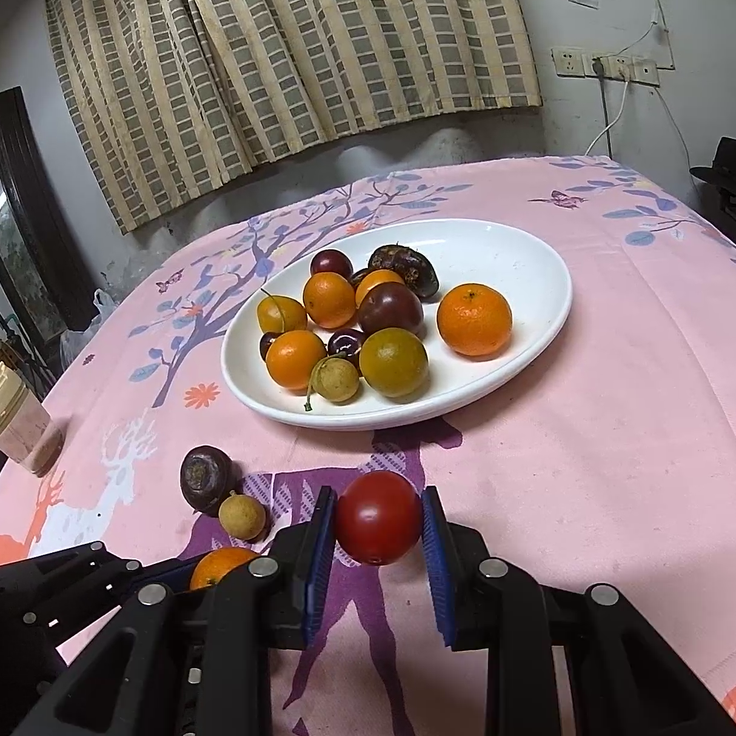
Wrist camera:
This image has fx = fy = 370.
> Dragging both straight at the camera, does the dark purple fruit near (x=388, y=303) reach it before the red tomato near (x=378, y=511)?
A: yes
B: no
B: no
> If a printer prints this photo starting from its bottom edge, which of the red tomato near (x=378, y=511) or the dark purple fruit near (x=388, y=303) gets printed first?
A: the red tomato
B: the dark purple fruit
A: the red tomato
> If you stood in front of the camera, facing it, which way, right or left, would you turn your head to look straight at the white oval plate near (x=506, y=259)?
A: left
B: right
A: left
> Which half of the photo could you skip when looking for the part of the white oval plate near (x=506, y=259), right or left?
A: right
B: left
B: left
